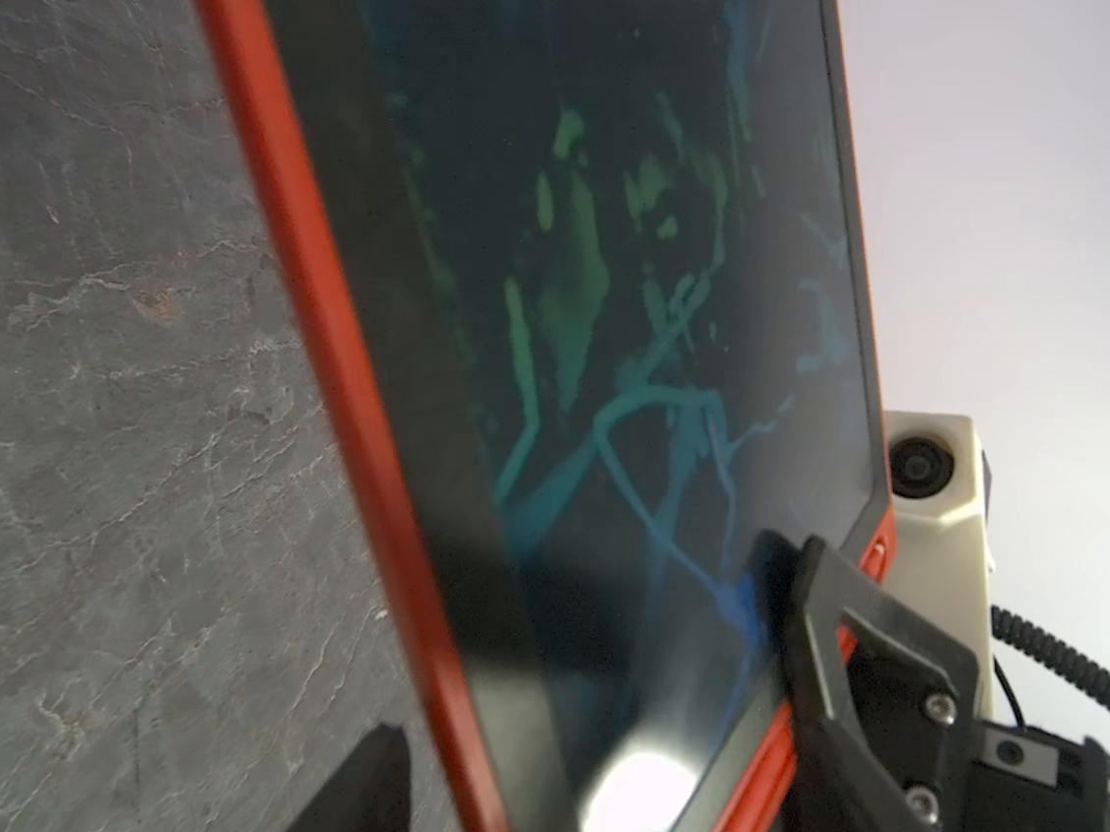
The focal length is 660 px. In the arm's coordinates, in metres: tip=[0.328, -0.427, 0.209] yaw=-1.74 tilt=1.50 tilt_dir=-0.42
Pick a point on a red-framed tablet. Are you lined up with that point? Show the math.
Red-framed tablet: pixel (519, 14)
Going straight down, the gripper lands at: (590, 761)
Gap right in the picture ≈ -0.080 m
Gap up in the picture ≈ 0.043 m
Picture right, in the arm's axes = (cos(yaw), sin(yaw)) = (cos(-1.74), sin(-1.74)) = (-0.168, -0.986)
Picture up, in the arm's axes = (-sin(yaw), cos(yaw)) = (0.986, -0.168)
Move = gap right × picture right + gap up × picture up = -0.080 × (-0.168, -0.986) + 0.043 × (0.986, -0.168) = (0.056, 0.072) m
Goal = tip + move = (0.328, -0.427) + (0.056, 0.072) = (0.384, -0.355) m
Length of the move = √(0.056² + 0.072²) = 0.091 m
Lined up (within 0.02 m)? 0.091 ≥ 0.02, so no
